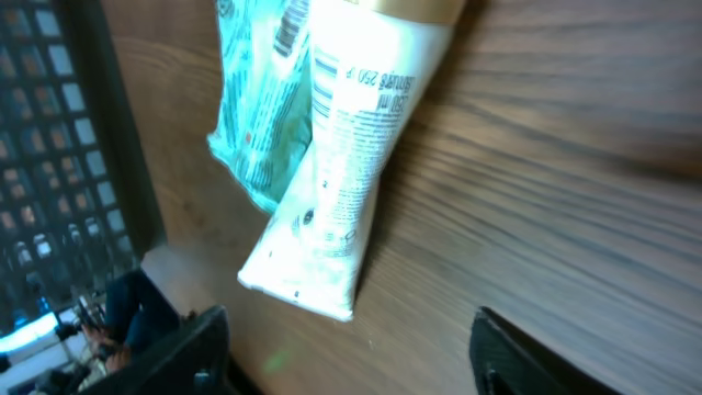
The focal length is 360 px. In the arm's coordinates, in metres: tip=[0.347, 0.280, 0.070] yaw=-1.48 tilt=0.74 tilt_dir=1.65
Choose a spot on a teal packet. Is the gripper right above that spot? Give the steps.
Teal packet: pixel (259, 138)
Spot straight below the gripper: (477, 222)
Error right in the picture: about -0.103 m
Error up in the picture: about 0.023 m
Picture right, in the arm's axes = (cos(yaw), sin(yaw)) = (cos(-1.48), sin(-1.48)) = (0.091, -0.996)
Picture up, in the arm's axes = (-sin(yaw), cos(yaw)) = (0.996, 0.091)
Move = error right * picture right + error up * picture up = -0.103 * (0.091, -0.996) + 0.023 * (0.996, 0.091) = (0.014, 0.105) m
Target = tip + move = (0.347, 0.280) + (0.014, 0.105) = (0.361, 0.385) m
Distance to move = sqrt(0.014^2 + 0.105^2) = 0.106 m
Lined up (within 0.02 m)? 0.106 >= 0.02, so no
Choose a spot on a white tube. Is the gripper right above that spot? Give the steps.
White tube: pixel (378, 51)
Spot straight below the gripper: (477, 222)
Error right in the picture: about -0.020 m
Error up in the picture: about 0.067 m
Picture right, in the arm's axes = (cos(yaw), sin(yaw)) = (cos(-1.48), sin(-1.48)) = (0.091, -0.996)
Picture up, in the arm's axes = (-sin(yaw), cos(yaw)) = (0.996, 0.091)
Move = error right * picture right + error up * picture up = -0.020 * (0.091, -0.996) + 0.067 * (0.996, 0.091) = (0.065, 0.026) m
Target = tip + move = (0.347, 0.280) + (0.065, 0.026) = (0.412, 0.306) m
Distance to move = sqrt(0.065^2 + 0.026^2) = 0.070 m
Lined up (within 0.02 m)? 0.070 >= 0.02, so no
